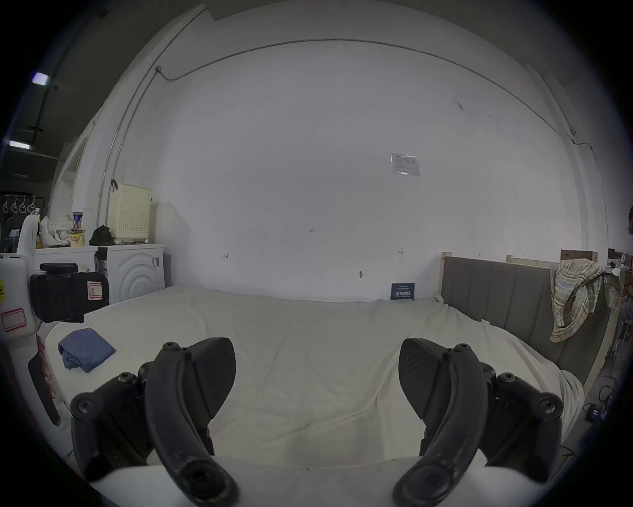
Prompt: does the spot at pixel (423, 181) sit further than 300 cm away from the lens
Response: no

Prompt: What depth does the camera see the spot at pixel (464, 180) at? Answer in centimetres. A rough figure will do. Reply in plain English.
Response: 113 cm or so.

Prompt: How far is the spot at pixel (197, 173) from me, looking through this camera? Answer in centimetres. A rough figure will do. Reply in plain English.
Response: It's about 130 cm away.

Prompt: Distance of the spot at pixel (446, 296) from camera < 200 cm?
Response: yes

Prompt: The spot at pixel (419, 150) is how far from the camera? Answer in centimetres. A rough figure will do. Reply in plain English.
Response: About 116 cm.

